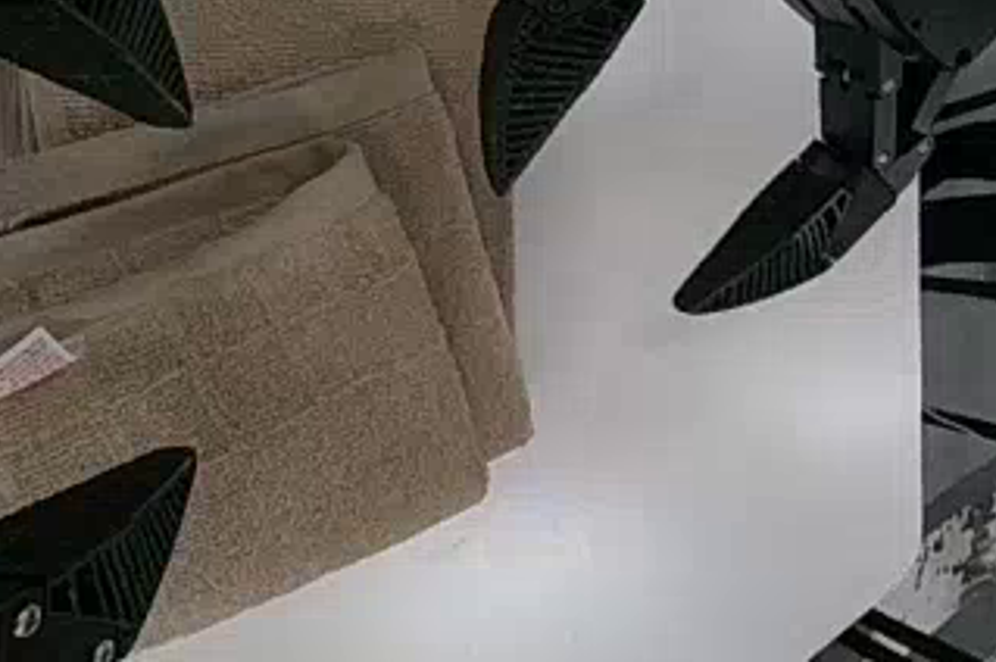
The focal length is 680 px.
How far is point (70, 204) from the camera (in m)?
0.21
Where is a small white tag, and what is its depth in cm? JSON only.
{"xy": [39, 357], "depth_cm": 19.0}
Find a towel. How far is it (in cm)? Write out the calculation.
Position in the image: (260, 348)
Edge pixels: (96, 209), (230, 612)
Size in pixels = √((230 - 96)² + (612 - 209)²) = 425 px
True size ≈ 14.0 cm
Depth = focal length · true size / size in pixels = 680 · 14.0 / 425 = 22.4 cm
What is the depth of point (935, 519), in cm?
236.8
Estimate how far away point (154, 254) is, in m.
0.22
